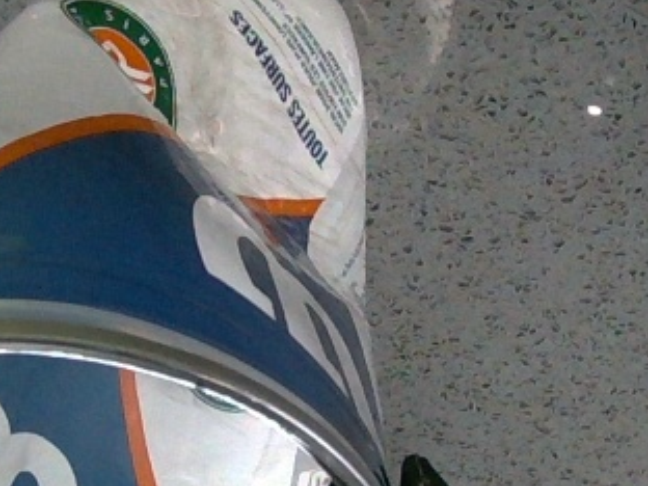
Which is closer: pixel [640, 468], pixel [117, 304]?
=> pixel [117, 304]
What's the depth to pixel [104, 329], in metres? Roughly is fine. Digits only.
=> 0.07
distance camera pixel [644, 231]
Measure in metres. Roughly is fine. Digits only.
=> 0.27
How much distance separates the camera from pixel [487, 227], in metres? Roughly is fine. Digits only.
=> 0.28
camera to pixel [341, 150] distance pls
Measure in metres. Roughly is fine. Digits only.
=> 0.19
